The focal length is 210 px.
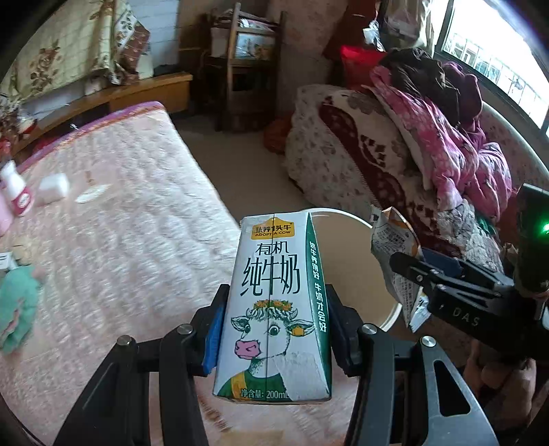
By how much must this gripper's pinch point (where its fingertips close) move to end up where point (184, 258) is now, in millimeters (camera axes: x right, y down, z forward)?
(-94, -10, 74)

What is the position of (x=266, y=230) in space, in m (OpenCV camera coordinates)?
(-0.004, -0.003, 0.121)

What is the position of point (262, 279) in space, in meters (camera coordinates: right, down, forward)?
(-0.006, 0.021, 0.101)

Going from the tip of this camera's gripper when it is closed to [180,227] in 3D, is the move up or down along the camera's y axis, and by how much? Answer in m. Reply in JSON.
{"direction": "up", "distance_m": 0.043}

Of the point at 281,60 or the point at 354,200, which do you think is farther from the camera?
the point at 281,60

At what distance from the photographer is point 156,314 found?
0.16 m

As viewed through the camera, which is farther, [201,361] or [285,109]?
[285,109]

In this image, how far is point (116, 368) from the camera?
4.7 centimetres

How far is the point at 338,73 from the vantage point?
1069 millimetres

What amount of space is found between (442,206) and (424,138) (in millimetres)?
197

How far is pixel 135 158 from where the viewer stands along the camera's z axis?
296 mm

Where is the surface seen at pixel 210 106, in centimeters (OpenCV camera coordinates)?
(-45.1, -91.6, 125.1)

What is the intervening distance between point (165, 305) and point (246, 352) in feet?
0.44

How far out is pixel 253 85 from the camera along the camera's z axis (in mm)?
1139

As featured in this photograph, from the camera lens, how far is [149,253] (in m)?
0.20

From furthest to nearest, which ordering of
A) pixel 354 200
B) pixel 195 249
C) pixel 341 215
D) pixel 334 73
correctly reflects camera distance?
1. pixel 334 73
2. pixel 354 200
3. pixel 341 215
4. pixel 195 249

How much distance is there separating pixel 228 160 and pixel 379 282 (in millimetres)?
967

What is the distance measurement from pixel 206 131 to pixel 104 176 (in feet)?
3.81

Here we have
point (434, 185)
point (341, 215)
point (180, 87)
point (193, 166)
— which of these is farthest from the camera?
point (180, 87)

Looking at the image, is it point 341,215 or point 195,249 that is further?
point 341,215

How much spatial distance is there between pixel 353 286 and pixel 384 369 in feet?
1.55

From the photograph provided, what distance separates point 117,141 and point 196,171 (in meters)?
0.24

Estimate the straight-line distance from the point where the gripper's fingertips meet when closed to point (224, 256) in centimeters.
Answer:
10.1

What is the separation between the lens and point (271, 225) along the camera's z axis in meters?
0.12

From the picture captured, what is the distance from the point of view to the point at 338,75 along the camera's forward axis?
107.5 cm

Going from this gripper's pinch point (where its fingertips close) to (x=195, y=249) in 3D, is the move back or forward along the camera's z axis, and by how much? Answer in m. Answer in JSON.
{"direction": "forward", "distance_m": 0.084}

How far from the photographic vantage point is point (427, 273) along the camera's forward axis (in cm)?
12.4
